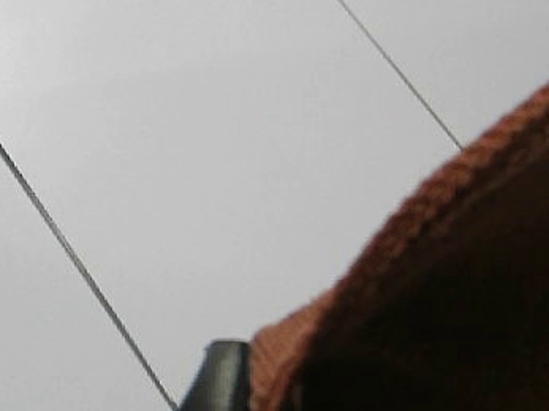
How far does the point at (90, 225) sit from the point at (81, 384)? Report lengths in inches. 5.9 inches
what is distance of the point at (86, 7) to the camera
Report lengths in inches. 31.8 inches
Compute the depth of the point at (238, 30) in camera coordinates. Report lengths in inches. 32.0 inches
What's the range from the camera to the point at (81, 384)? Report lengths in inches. 28.2 inches
